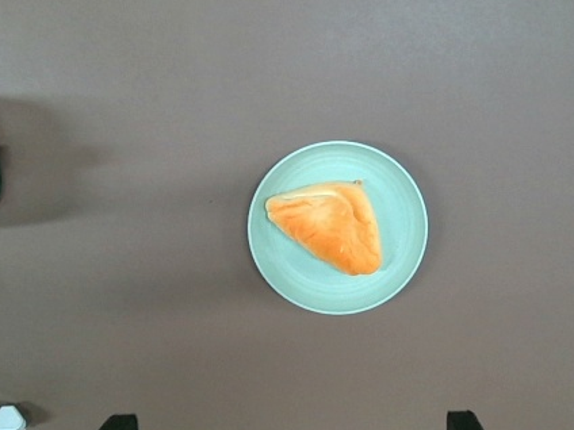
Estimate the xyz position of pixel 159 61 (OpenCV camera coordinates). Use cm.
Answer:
(-13.6, -16.5, 57.7)

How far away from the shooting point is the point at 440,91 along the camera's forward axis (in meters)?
0.555

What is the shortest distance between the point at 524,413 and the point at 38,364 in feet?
2.018

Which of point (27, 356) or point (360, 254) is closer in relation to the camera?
point (360, 254)

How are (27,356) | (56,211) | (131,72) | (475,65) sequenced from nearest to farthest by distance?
(475,65)
(131,72)
(56,211)
(27,356)

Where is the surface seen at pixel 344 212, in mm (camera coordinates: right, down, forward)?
(62, -2, 552)

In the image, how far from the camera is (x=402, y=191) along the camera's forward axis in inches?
22.51

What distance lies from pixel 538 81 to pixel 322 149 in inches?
9.58

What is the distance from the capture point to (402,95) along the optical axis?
56.0 cm

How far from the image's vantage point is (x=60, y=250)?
2.083ft

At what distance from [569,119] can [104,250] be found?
54.8 cm

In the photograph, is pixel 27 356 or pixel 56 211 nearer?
pixel 56 211

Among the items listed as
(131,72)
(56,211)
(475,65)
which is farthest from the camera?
(56,211)

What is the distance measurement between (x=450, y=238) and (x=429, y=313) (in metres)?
0.095

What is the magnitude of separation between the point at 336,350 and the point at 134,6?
0.449 metres

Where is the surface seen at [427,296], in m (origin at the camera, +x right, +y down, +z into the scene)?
(0.167, 0.097, 0.607)

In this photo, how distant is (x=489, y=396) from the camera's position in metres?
0.628

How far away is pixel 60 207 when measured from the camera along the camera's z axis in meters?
0.623

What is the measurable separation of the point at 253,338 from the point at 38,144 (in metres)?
0.332

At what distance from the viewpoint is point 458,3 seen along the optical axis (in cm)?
53.5

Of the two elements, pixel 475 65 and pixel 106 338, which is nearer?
pixel 475 65

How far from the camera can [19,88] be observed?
23.51 inches

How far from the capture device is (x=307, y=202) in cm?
56.1
